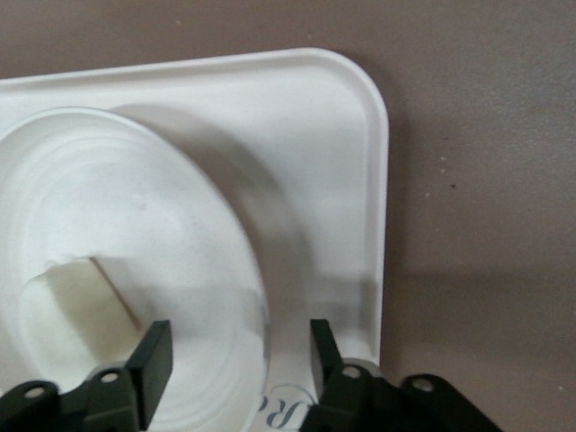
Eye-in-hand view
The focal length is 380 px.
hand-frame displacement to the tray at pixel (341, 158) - Right 4 cm; up 8 cm; forward 1 cm.
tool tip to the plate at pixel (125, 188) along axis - 4 cm.
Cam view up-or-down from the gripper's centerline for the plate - Up.
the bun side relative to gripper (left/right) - Left.
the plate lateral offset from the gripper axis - Left 6 cm.
